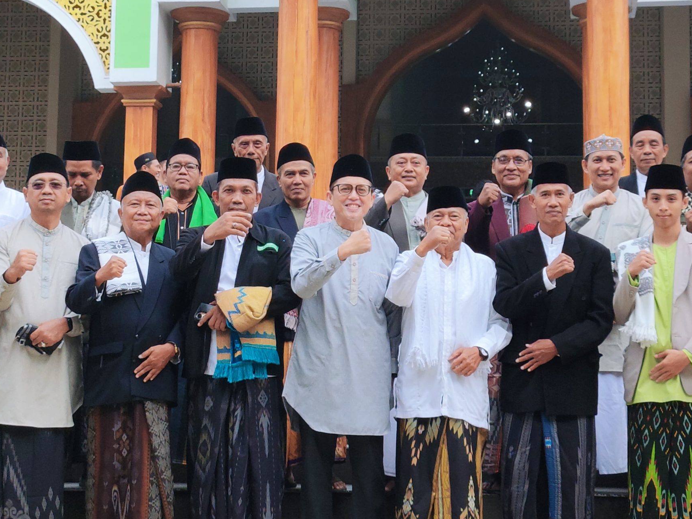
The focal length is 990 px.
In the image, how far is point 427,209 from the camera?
396 cm

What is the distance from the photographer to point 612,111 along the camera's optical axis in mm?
6452

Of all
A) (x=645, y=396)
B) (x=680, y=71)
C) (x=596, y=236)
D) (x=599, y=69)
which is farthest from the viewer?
(x=680, y=71)

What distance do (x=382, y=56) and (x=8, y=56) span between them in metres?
4.27

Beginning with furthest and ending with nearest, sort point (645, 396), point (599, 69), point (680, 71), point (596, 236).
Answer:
point (680, 71), point (599, 69), point (596, 236), point (645, 396)

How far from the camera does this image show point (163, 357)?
3894 mm

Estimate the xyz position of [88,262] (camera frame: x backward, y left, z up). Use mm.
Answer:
(-3965, 1019, -11)

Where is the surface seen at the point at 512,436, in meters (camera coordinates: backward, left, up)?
(-3.82, -0.64, -0.68)

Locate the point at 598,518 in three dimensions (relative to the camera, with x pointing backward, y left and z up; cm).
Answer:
(-427, -109, -112)

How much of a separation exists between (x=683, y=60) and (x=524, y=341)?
7.31 meters

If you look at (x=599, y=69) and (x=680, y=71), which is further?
(x=680, y=71)

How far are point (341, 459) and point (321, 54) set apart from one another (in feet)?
13.2

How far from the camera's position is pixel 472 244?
4550mm

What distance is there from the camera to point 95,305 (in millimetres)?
3844

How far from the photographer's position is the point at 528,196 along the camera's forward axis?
4560 millimetres

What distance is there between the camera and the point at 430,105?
426 inches

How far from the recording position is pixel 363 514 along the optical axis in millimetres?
3805

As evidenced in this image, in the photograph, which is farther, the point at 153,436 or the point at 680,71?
the point at 680,71

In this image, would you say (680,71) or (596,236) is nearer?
(596,236)

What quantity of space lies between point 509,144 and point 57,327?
2172 millimetres

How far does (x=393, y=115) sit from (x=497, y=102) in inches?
44.7

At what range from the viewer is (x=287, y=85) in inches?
267

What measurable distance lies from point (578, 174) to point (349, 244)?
7731 millimetres
